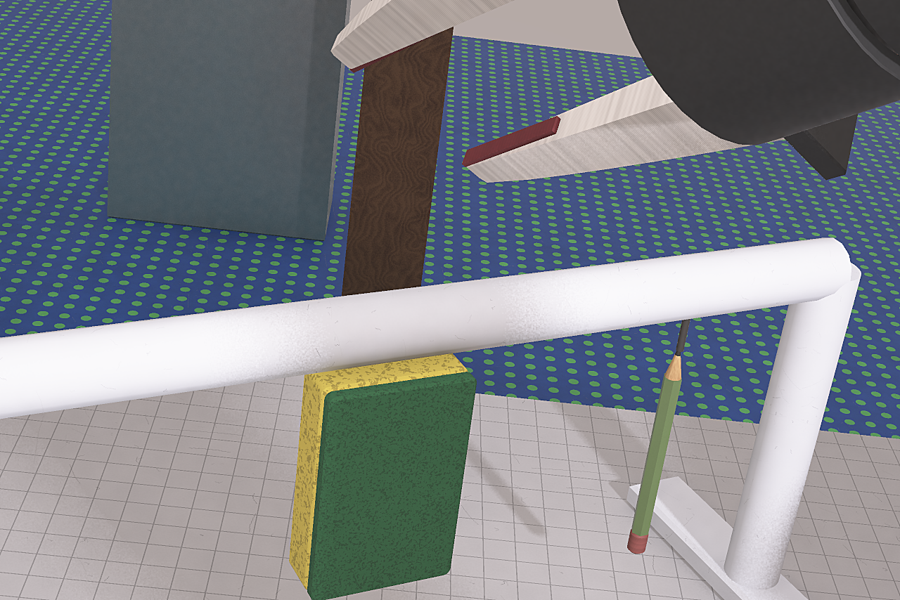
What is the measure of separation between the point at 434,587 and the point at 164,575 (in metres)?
0.119

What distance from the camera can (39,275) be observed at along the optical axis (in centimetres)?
288.3

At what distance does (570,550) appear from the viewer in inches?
28.74

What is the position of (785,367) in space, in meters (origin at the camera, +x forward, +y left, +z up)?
(0.654, -0.142, -0.029)

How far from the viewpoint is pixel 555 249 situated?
3268 mm

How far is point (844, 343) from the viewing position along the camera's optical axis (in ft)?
9.955

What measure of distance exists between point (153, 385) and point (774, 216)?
3.199 metres

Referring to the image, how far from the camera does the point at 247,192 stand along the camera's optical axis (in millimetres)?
3111

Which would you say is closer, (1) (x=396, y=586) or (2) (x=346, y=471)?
(2) (x=346, y=471)

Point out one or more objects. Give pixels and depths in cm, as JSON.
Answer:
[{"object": "sponge", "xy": [380, 474], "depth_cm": 54.7}]

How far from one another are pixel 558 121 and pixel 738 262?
25.6 centimetres

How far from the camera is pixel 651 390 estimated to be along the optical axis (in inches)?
109.13

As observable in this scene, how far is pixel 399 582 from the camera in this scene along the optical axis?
0.576 metres

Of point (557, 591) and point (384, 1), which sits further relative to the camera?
point (557, 591)

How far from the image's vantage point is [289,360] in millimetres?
519

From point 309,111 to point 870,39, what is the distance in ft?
9.194

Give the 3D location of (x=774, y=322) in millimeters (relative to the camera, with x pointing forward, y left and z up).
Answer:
(3083, -648, -44)

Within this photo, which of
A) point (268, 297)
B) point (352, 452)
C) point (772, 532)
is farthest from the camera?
point (268, 297)
